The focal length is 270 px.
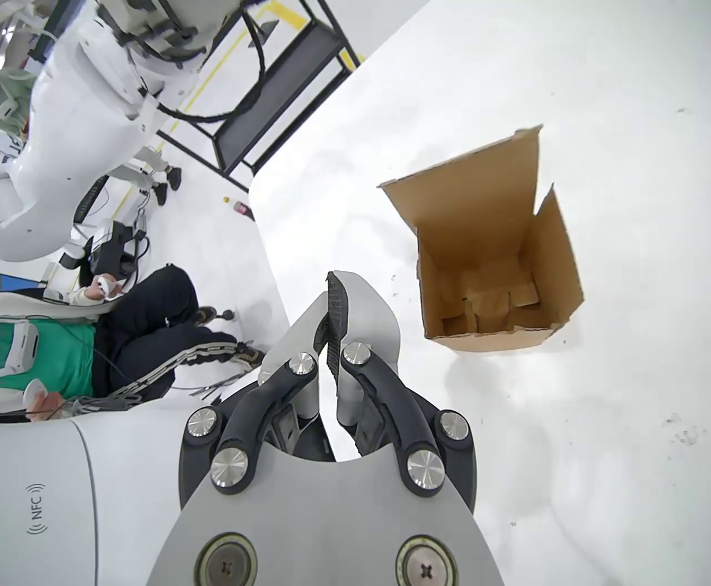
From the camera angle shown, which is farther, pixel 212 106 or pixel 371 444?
pixel 212 106

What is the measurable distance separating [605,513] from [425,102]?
1.504 ft

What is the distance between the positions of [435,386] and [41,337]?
1132 mm

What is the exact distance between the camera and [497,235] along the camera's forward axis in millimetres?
204

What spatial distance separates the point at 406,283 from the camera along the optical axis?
308mm

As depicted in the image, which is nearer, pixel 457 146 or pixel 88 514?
pixel 88 514

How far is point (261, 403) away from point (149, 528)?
0.898 ft

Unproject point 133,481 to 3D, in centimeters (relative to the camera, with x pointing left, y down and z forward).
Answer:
(18.1, 17.2, 24.1)

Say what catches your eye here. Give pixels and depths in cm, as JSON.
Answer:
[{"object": "carton", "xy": [483, 244], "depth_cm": 21.6}]

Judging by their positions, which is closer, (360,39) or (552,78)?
(552,78)

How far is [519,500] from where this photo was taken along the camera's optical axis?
207 millimetres

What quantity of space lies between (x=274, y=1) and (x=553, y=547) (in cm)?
316.3

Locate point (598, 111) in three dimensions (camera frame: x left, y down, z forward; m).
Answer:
(-0.263, -0.180, 0.228)

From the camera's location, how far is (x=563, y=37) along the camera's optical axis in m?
0.26

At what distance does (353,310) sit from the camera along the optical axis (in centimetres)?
9.3

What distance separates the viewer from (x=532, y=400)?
21.8 cm

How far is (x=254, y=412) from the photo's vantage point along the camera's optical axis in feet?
0.23

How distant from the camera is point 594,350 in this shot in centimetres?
20.0
